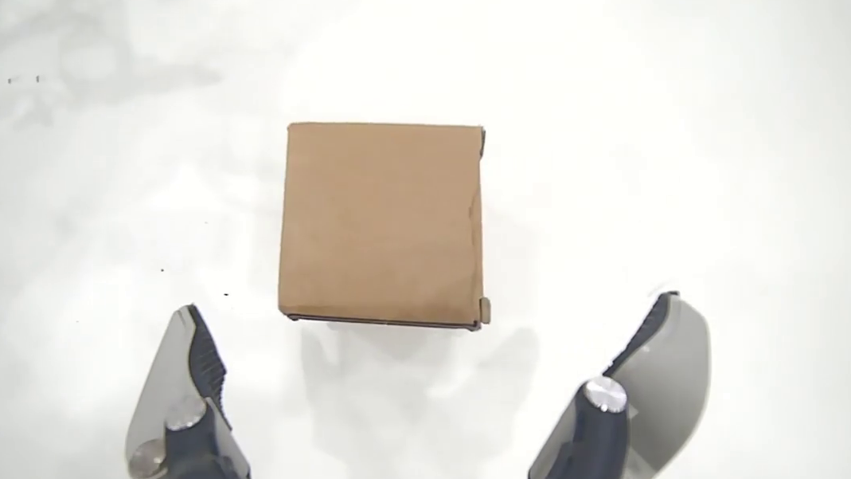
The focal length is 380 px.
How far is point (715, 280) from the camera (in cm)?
23.3
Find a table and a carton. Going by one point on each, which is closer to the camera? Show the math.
Table: at (632, 115), depth ≈ 24.1 cm
Carton: at (382, 224), depth ≈ 15.6 cm
Depths: 15.6 < 24.1
Closer: carton
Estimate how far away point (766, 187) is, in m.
0.24
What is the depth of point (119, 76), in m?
0.24
